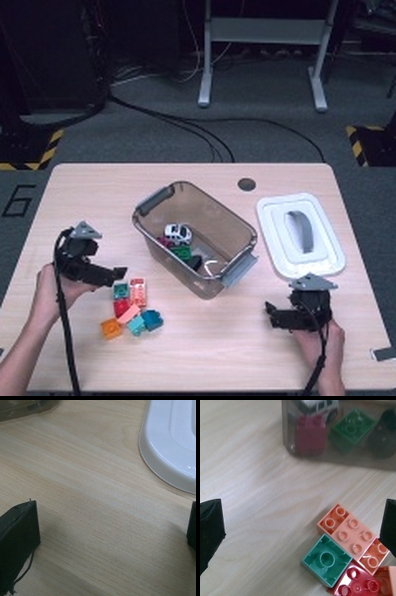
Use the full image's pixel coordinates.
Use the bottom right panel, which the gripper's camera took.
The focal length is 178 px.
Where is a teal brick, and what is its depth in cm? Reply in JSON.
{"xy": [326, 559], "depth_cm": 15.5}
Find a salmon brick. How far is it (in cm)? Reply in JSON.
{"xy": [353, 535], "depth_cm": 16.2}
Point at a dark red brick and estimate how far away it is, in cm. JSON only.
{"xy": [311, 434], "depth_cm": 18.0}
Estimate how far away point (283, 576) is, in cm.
16.3
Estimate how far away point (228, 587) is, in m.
0.157
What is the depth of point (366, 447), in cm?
21.9
